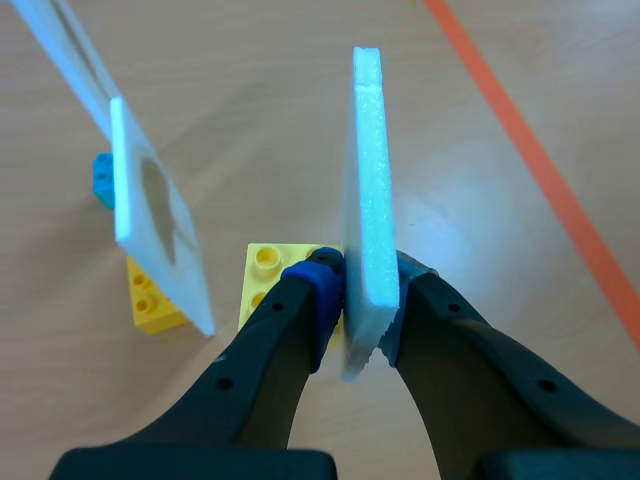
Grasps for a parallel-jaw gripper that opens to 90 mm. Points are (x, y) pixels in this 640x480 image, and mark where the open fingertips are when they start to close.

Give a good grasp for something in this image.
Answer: [[149, 132], [152, 297]]

